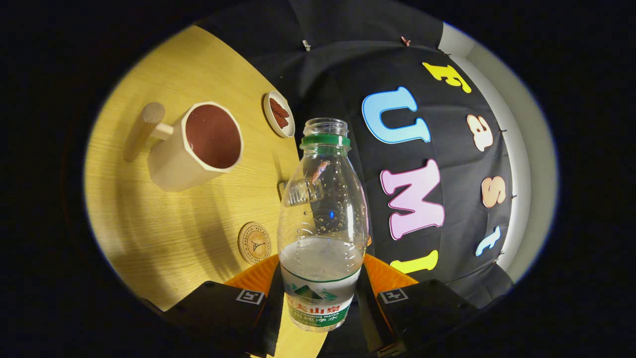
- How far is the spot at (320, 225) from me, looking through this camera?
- The distance between the lens and the spot at (320, 225) is 8.9 cm.
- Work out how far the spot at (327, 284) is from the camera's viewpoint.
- Looking through the camera, the spot at (327, 284) is about 8.5 cm away.
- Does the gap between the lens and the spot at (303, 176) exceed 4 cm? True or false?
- true
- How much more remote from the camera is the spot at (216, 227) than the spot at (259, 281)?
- The depth of the spot at (216, 227) exceeds that of the spot at (259, 281) by 12.0 cm.
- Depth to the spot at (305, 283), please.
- Seen from the camera, the spot at (305, 283) lies at a depth of 8.7 cm.
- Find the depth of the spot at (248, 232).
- From the lens, the spot at (248, 232) is about 26.3 cm away.
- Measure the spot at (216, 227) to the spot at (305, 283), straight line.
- The estimated distance from the spot at (305, 283) to the spot at (216, 227) is 19.1 cm.
